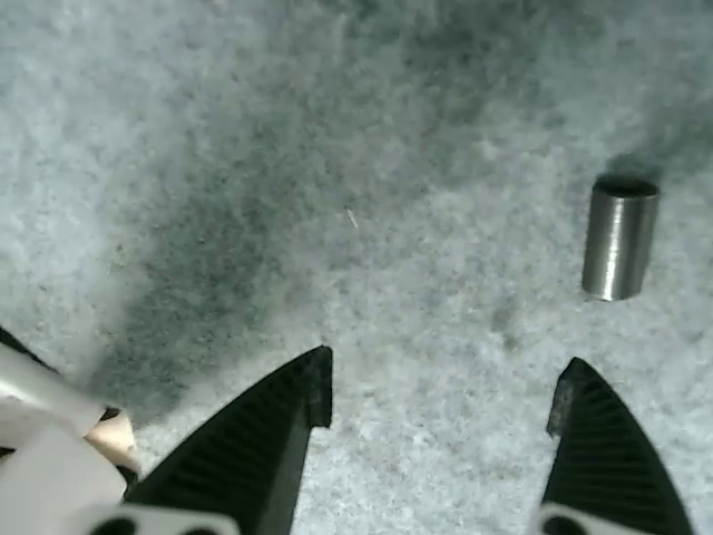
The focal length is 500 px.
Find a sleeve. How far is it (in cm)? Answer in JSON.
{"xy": [621, 239], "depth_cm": 15.1}
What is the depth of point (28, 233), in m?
0.173
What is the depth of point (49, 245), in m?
0.175
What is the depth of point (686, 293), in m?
0.170
